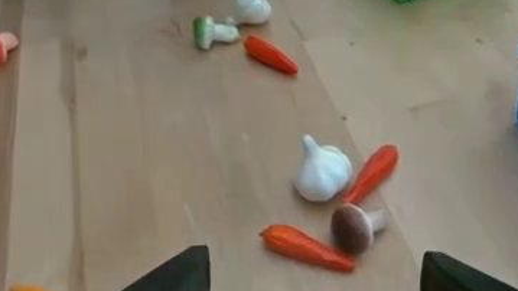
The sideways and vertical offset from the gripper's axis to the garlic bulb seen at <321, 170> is 0.7 inches right and 1.3 inches down.
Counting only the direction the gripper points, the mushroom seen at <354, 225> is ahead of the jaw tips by 5.5 inches.
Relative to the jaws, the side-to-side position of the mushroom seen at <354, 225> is 1.3 inches right.
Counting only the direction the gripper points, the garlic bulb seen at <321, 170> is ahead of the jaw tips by 6.6 inches.
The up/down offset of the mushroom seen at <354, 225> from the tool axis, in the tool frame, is 2.2 inches down.
